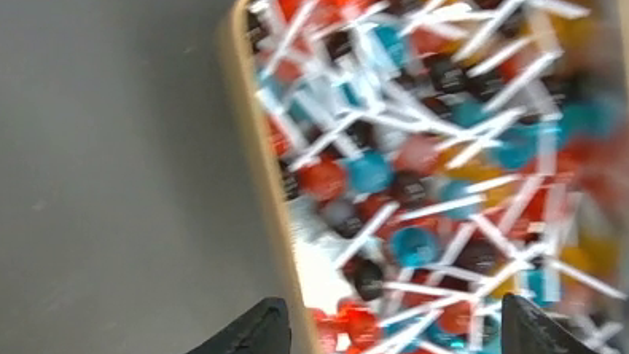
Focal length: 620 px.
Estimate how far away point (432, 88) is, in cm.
20.2
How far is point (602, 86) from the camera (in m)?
0.211
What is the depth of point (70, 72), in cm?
18.1
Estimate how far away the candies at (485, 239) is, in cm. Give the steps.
Actual size ≈ 11.5 cm
Endpoints: (303, 280), (619, 210)
Size in the image = √((619 − 303)² + (280 − 210)²) = 324 px
Distance = focal length × actual size / size in the image = 620 × 11.5 / 324 = 22.0 cm
